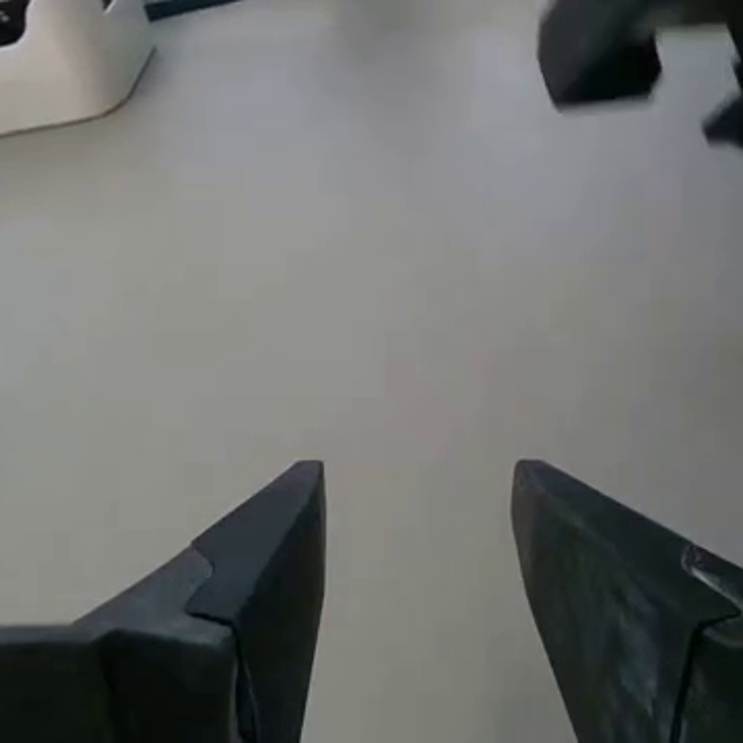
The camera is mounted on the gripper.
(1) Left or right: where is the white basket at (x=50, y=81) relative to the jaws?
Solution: left
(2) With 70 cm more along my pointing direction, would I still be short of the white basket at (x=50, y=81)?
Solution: no
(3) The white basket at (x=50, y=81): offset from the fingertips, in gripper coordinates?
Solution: left: 20.8 cm; up: 8.9 cm; forward: 36.8 cm
